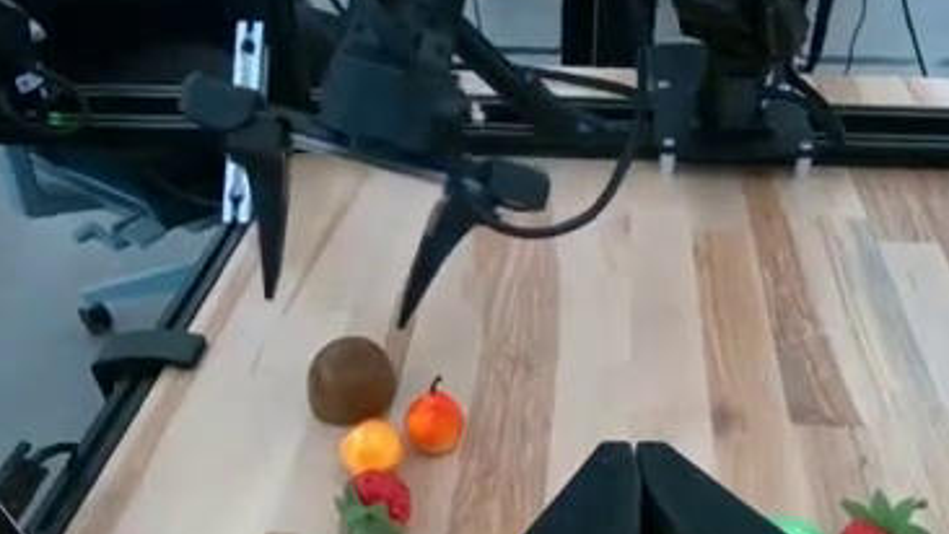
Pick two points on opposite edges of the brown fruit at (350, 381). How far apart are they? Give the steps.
Physical size ≈ 4.7 cm
Edges: (307, 381), (395, 381)
Size in pixels = 395 - 307 = 88 px
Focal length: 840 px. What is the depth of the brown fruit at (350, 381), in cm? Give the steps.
Depth = focal length × physical size / size in pixels = 840 × 4.7 / 88 = 44.9 cm
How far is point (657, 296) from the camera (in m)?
0.551
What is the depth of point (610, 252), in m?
0.587
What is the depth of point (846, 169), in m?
0.676
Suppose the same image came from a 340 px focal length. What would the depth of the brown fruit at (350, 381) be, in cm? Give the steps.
Depth = focal length × physical size / size in pixels = 340 × 4.7 / 88 = 18.2 cm
